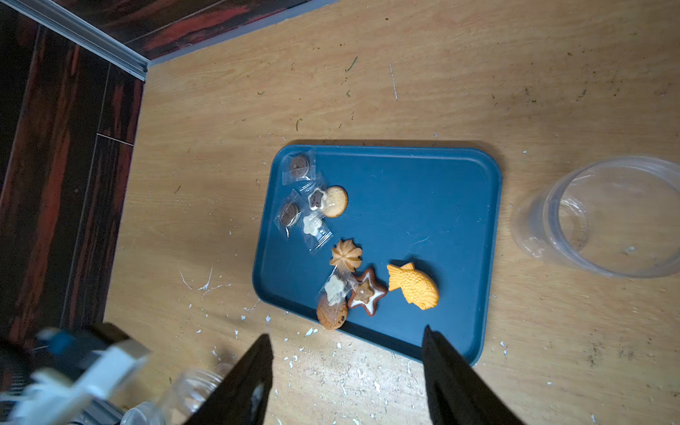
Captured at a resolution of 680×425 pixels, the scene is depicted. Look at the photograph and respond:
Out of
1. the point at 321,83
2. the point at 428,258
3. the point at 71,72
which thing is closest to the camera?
the point at 428,258

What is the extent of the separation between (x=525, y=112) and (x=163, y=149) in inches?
25.41

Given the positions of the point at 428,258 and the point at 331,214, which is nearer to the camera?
the point at 428,258

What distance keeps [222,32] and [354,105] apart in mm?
366

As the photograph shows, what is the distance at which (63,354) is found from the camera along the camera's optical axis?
16.5 cm

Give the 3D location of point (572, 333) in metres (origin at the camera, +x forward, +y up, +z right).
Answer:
(0.216, -0.105, 0.207)

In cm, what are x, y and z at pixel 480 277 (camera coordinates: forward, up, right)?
(24.9, -6.6, 14.2)

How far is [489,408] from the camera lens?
6.2 cm

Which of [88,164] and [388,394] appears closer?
[388,394]

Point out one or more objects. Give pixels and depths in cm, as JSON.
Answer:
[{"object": "tray", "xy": [423, 205], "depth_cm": 28.1}]

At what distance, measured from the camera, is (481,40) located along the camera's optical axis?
27.9 centimetres

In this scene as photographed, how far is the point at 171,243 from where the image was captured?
468 millimetres

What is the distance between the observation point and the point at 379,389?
27.9 centimetres

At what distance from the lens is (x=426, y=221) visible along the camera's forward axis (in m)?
0.277

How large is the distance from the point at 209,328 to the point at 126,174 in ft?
1.613

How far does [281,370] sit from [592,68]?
0.487 m

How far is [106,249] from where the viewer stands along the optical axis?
58.9 centimetres

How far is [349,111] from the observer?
0.340 meters
